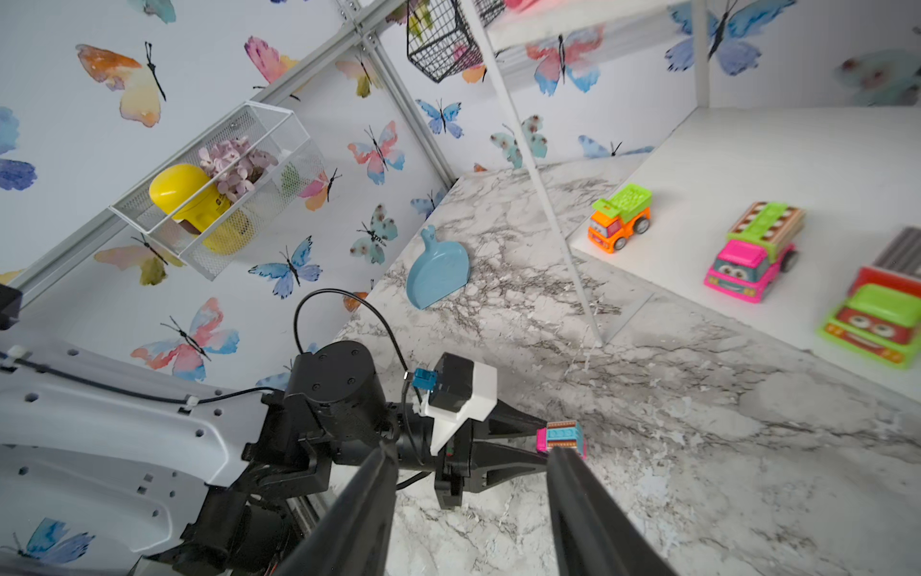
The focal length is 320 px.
Relative to the TCP, is the truck near (759, 253) off to the right? (Y/N)
Answer: Y
Looking through the wrist camera, do I go up or down to face the truck near (759, 253) head-on?
Answer: Up
